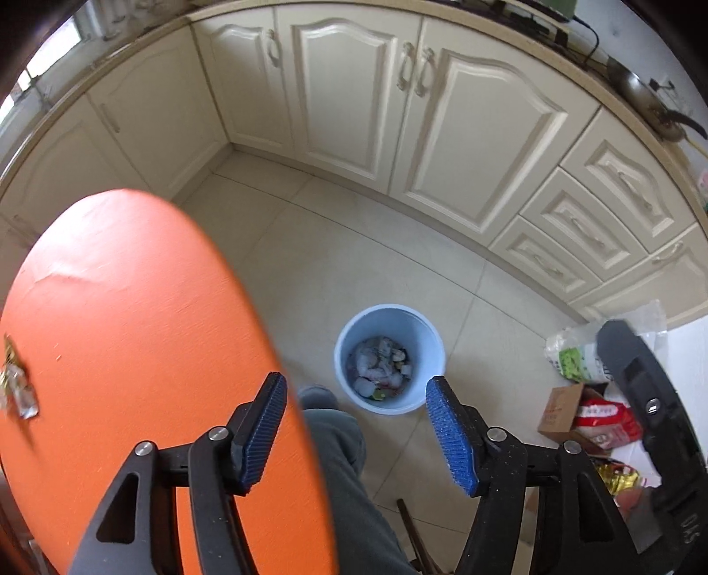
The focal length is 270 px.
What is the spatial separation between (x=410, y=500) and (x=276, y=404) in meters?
0.828

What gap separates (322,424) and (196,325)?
0.836 feet

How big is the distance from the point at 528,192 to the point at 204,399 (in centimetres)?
77.3

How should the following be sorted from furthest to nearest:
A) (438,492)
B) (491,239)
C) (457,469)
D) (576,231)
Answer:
(491,239)
(438,492)
(576,231)
(457,469)

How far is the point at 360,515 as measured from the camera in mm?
269

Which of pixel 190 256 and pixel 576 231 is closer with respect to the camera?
pixel 190 256

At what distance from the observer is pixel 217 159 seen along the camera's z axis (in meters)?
0.981

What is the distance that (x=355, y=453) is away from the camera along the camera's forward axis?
1.165 feet

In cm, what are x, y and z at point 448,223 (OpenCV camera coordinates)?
(31.8, -28.9, 85.3)

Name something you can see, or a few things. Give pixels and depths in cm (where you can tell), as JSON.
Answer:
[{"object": "white-green bag", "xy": [584, 354], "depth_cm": 64.8}, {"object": "pale blue trash bin", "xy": [389, 358], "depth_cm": 76.8}, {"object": "orange table", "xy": [132, 354], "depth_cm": 12.8}, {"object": "crumpled wrapper", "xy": [17, 387]}]

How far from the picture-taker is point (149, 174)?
2.307ft

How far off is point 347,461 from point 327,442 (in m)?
0.042

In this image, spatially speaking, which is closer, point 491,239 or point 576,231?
point 576,231

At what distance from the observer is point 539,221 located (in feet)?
2.015

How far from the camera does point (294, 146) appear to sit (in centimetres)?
86.4

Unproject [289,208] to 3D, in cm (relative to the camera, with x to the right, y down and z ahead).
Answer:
(-24.1, -37.6, 95.4)

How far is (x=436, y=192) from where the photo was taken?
767 mm

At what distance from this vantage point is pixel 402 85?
0.475m
